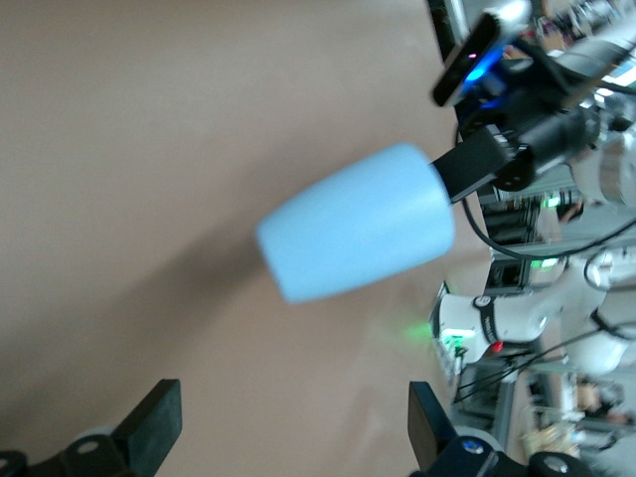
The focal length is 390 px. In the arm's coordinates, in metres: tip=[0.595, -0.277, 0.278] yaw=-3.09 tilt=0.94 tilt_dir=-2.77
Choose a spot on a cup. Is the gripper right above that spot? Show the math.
Cup: pixel (359, 220)
Spot straight below the gripper: (58, 353)
Offset right in the image ≈ 0.077 m
Offset up in the image ≈ 0.089 m
Image right, in the arm's axes = (cos(yaw), sin(yaw)) = (cos(-3.09), sin(-3.09)) = (-0.999, -0.052)
Image up, in the arm's axes = (-sin(yaw), cos(yaw)) = (0.052, -0.999)
Move = offset right × image right + offset up × image up = 0.077 × (-0.999, -0.052) + 0.089 × (0.052, -0.999) = (-0.072, -0.093) m
Target = tip + move = (0.595, -0.277) + (-0.072, -0.093) = (0.523, -0.370) m
Length of the move = √((-0.072)² + (-0.093)²) = 0.118 m
Lined up (within 0.02 m)? 0.118 ≥ 0.02, so no
